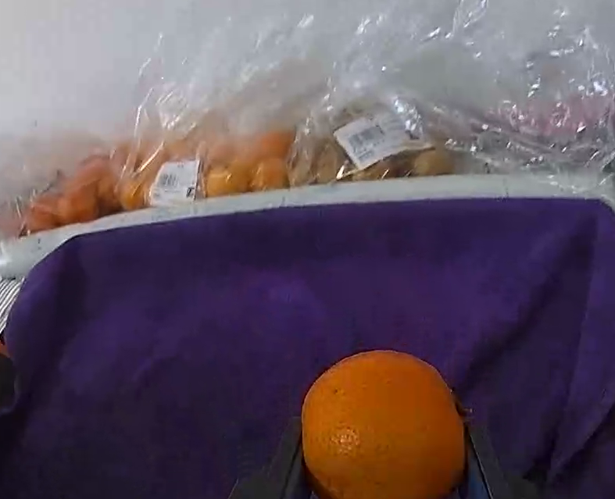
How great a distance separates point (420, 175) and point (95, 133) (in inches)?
13.24

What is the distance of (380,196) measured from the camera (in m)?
0.243

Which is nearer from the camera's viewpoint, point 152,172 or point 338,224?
point 338,224

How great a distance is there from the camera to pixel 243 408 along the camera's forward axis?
19.2cm

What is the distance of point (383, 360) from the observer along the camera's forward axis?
108 mm

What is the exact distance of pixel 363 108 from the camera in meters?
0.303

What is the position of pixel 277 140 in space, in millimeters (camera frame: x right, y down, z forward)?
(-23, -79, 347)

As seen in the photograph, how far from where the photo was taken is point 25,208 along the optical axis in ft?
1.217

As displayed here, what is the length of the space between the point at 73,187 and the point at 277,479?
0.405 meters

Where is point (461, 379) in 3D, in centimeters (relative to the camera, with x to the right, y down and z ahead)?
(5.6, 4.7, 16.5)

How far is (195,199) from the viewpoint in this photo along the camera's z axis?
0.335 m

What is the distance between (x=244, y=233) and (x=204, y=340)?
2.49 inches

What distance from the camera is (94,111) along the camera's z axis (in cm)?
43.7

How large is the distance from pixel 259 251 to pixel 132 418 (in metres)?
0.108

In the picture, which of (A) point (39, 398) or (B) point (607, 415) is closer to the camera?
(B) point (607, 415)

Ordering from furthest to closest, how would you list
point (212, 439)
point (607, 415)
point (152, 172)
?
point (152, 172) > point (212, 439) > point (607, 415)

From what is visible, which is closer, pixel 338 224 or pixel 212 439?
pixel 212 439

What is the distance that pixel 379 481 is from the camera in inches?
3.50

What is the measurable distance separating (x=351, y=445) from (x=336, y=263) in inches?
6.01

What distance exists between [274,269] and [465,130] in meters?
0.128

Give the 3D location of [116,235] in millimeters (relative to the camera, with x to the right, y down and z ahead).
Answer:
(-124, -12, 295)

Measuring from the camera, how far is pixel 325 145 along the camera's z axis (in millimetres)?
309

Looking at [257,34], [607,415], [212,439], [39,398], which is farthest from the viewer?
[257,34]
